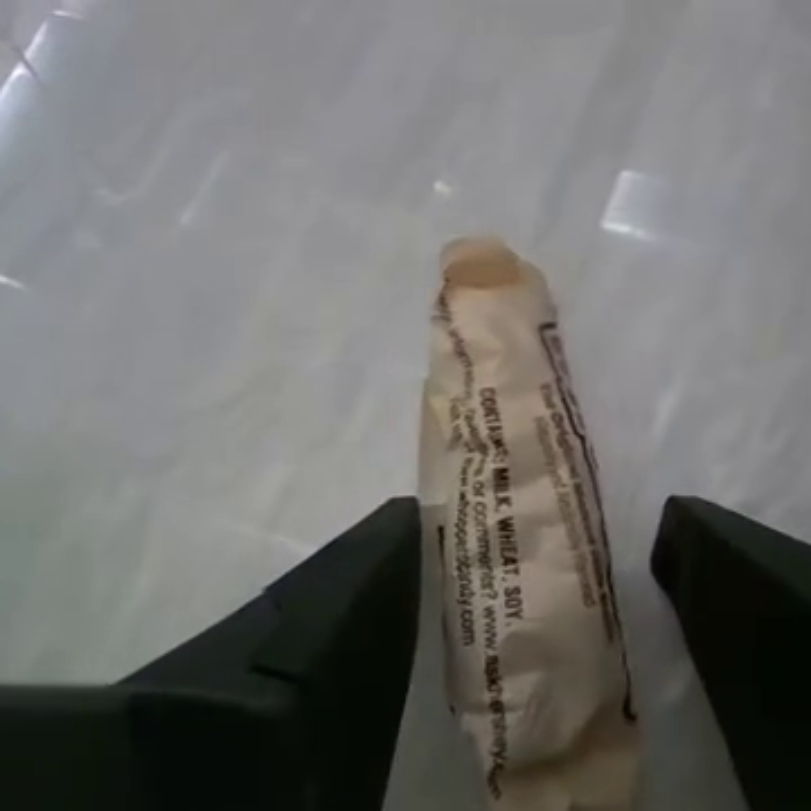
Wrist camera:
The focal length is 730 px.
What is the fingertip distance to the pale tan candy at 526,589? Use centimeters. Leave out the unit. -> 3
